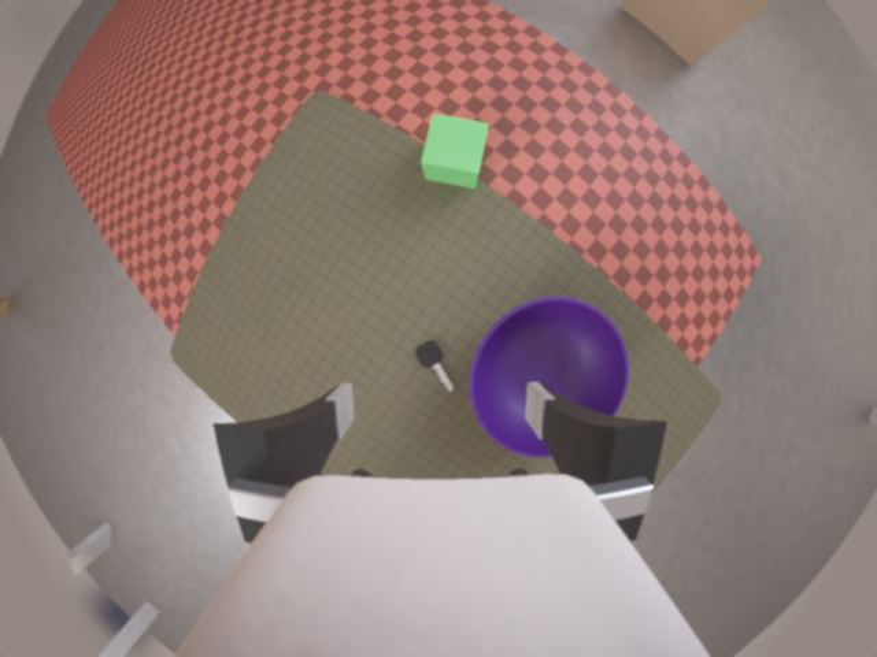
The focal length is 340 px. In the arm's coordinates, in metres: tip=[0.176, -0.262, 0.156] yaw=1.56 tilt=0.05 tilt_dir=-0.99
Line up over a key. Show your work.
Key: at (432, 359)
Spot straight below the gripper: (447, 342)
Gap right in the image ≈ -0.014 m
Gap up in the image ≈ -0.015 m
Image right, in the arm's axes = (cos(yaw), sin(yaw)) = (cos(1.56), sin(1.56)) = (0.011, 1.000)
Image up, in the arm's axes = (-sin(yaw), cos(yaw)) = (-1.000, 0.011)
Move = gap right × image right + gap up × image up = -0.014 × (0.011, 1.000) + (-0.015) × (-1.000, 0.011) = (0.015, -0.014) m
New position = tip + move = (0.176, -0.262) + (0.015, -0.014) = (0.191, -0.276) m
Distance to move = √(0.015² + (-0.014)²) = 0.021 m
Lined up before the move (within 0.02 m)? 0.021 ≥ 0.02, so no
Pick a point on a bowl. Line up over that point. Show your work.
Bowl: at (548, 357)
Spot straight below the gripper: (447, 342)
Gap right in the image ≈ 0.096 m
Gap up in the image ≈ -0.015 m
Image right, in the arm's axes = (cos(yaw), sin(yaw)) = (cos(1.56), sin(1.56)) = (0.011, 1.000)
Image up, in the arm's axes = (-sin(yaw), cos(yaw)) = (-1.000, 0.011)
Move = gap right × image right + gap up × image up = 0.096 × (0.011, 1.000) + (-0.015) × (-1.000, 0.011) = (0.016, 0.096) m
New position = tip + move = (0.176, -0.262) + (0.016, 0.096) = (0.192, -0.166) m
Distance to move = √(0.016² + 0.096²) = 0.097 m
Lined up before the move (within 0.02 m)? 0.097 ≥ 0.02, so no
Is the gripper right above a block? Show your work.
Block: at (454, 151)
Spot straight below the gripper: (447, 342)
Gap right in the image ≈ 0.007 m
Gap up in the image ≈ 0.162 m
Image right, in the arm's axes = (cos(yaw), sin(yaw)) = (cos(1.56), sin(1.56)) = (0.011, 1.000)
Image up, in the arm's axes = (-sin(yaw), cos(yaw)) = (-1.000, 0.011)
Move = gap right × image right + gap up × image up = 0.007 × (0.011, 1.000) + 0.162 × (-1.000, 0.011) = (-0.162, 0.009) m
New position = tip + move = (0.176, -0.262) + (-0.162, 0.009) = (0.014, -0.253) m
Distance to move = √((-0.162)² + 0.009²) = 0.162 m
Lined up (within 0.02 m)? 0.162 ≥ 0.02, so no
